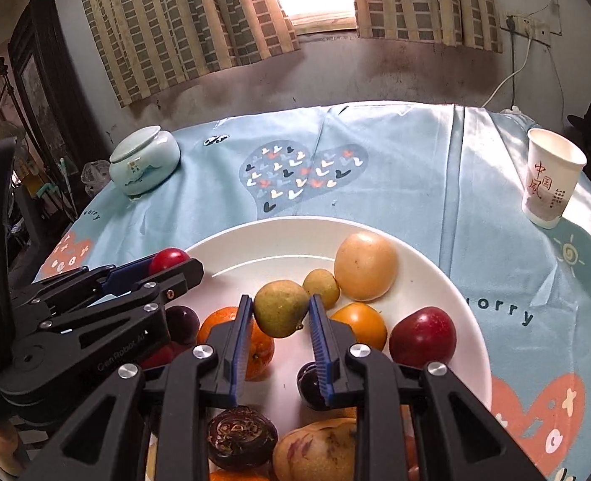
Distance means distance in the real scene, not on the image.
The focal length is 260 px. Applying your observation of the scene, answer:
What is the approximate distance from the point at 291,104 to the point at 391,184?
31.00 inches

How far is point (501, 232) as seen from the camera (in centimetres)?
18.3

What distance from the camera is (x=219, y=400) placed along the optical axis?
0.066 metres

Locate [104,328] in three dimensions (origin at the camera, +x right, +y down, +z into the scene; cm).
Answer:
(-7.3, 3.4, 7.5)

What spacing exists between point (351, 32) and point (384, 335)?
89.1 centimetres

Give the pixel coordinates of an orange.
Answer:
[213,322]

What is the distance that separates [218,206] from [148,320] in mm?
228

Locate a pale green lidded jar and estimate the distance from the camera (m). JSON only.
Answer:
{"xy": [143, 160], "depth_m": 0.344}

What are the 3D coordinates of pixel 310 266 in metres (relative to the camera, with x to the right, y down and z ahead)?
(0.011, 0.020, 0.198)

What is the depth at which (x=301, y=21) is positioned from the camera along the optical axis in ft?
2.059

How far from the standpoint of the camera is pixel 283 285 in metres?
0.119

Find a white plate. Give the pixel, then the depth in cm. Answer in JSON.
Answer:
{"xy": [269, 240], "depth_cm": 20.7}

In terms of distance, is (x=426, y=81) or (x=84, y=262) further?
(x=426, y=81)

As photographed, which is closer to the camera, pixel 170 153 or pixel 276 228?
pixel 276 228

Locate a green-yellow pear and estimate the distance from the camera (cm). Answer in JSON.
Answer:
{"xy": [280, 307], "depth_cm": 11.3}

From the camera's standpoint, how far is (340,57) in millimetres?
706

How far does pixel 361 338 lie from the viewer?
126 mm

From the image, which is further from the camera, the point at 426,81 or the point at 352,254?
the point at 426,81

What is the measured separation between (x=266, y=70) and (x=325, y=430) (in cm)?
100.4

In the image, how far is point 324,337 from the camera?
89mm

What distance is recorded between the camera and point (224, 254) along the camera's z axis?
20.8cm

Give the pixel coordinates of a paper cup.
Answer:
[552,177]
